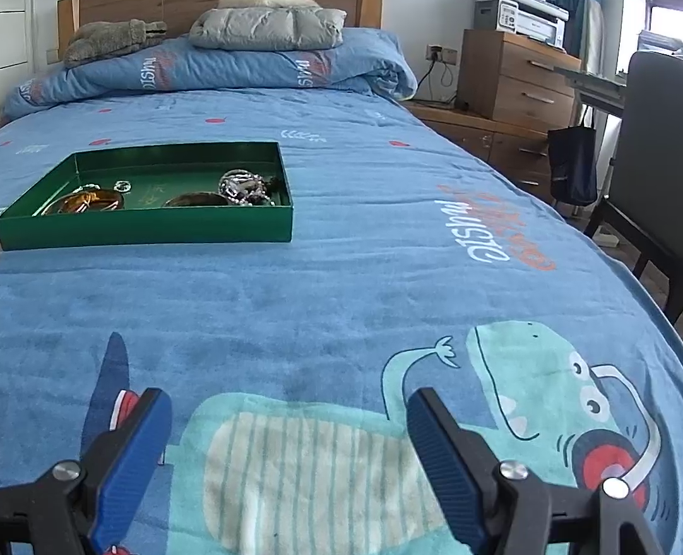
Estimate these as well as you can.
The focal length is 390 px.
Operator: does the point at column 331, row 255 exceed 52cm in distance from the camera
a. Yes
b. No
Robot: b.
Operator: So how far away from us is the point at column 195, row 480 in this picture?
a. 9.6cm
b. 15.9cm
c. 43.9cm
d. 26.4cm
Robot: b.
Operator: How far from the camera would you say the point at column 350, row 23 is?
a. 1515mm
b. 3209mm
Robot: a.
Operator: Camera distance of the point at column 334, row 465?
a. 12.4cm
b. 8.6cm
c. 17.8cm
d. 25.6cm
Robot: c.
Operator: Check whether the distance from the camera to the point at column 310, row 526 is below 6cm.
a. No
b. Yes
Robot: a.
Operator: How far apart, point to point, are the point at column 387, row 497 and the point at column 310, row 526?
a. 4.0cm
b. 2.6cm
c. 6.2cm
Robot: a.
